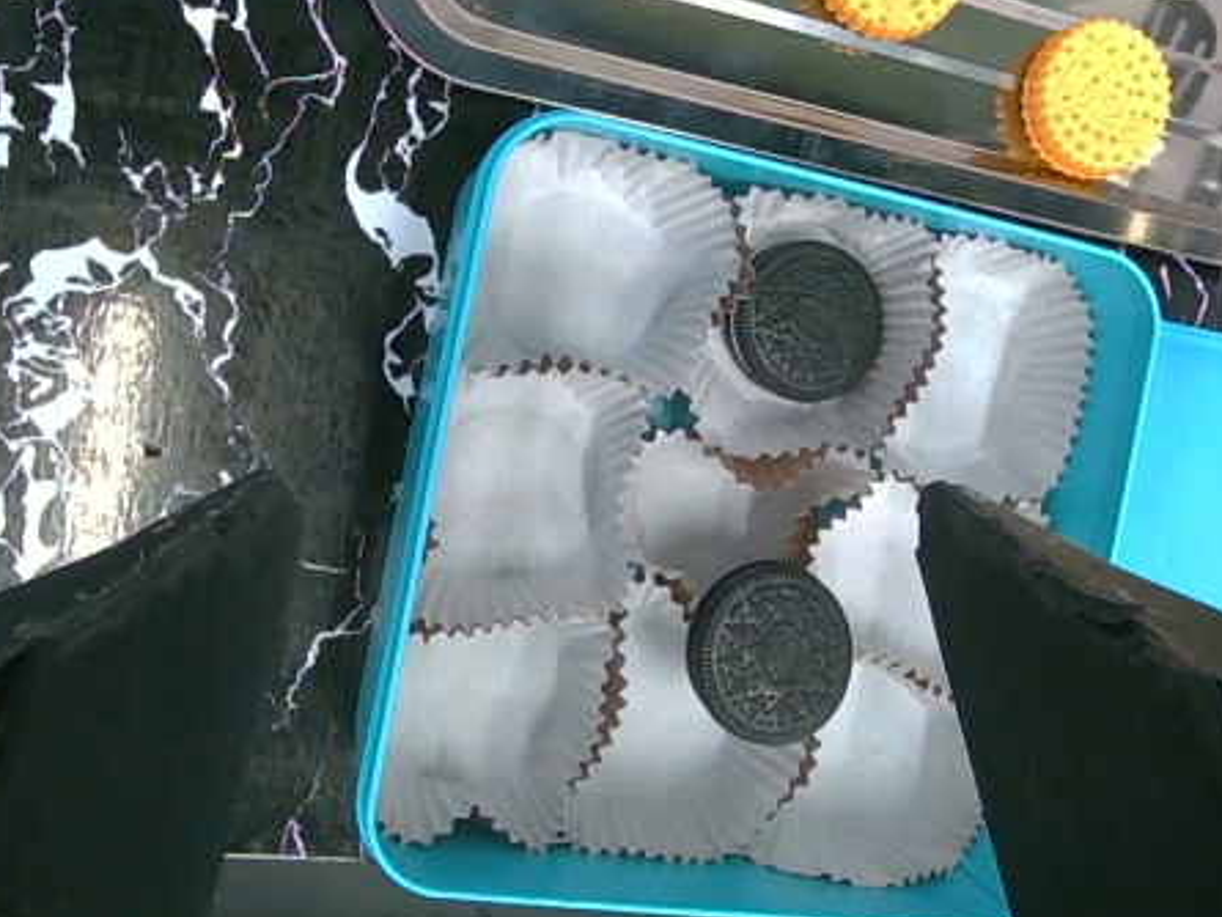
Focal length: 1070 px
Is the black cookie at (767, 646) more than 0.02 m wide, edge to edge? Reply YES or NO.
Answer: YES
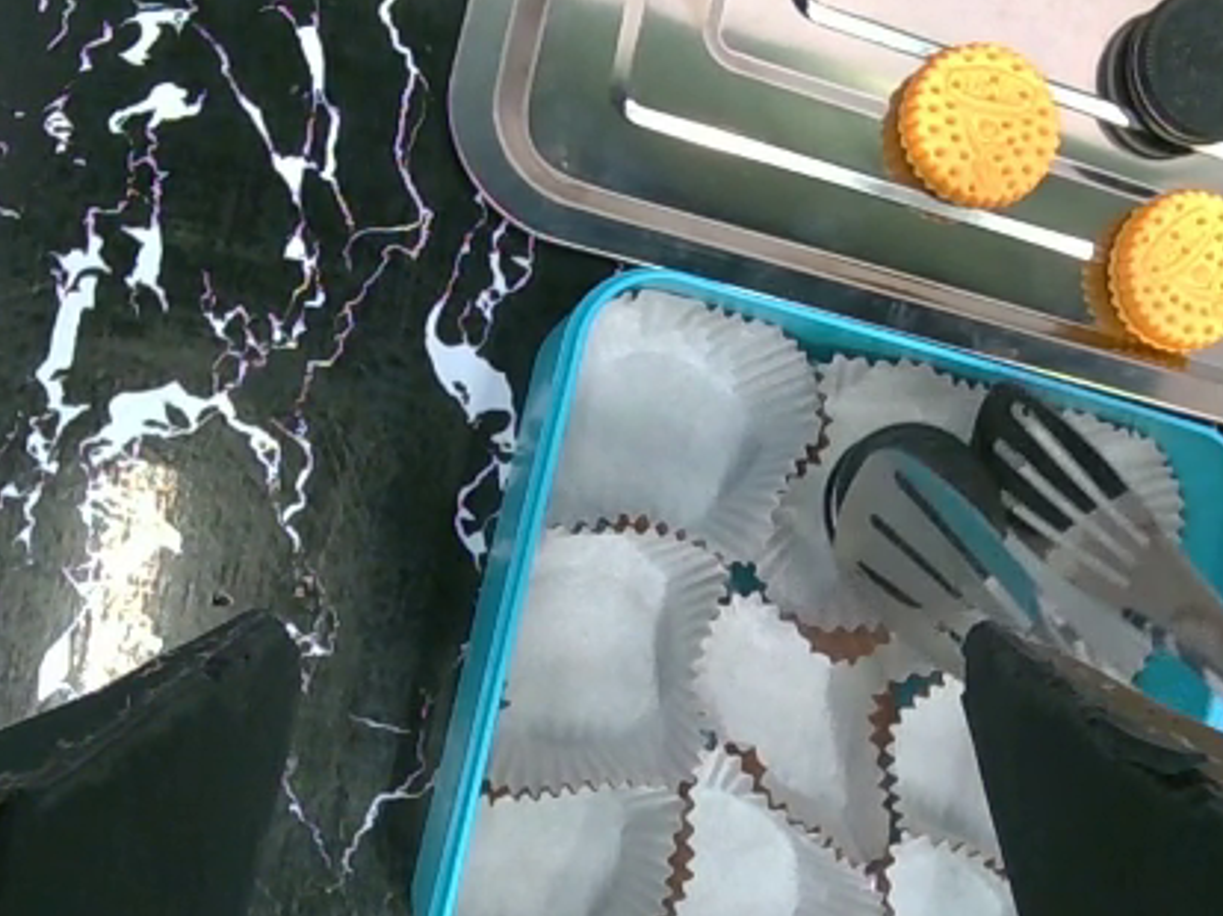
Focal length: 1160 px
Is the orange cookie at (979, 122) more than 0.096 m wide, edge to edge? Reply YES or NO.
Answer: NO
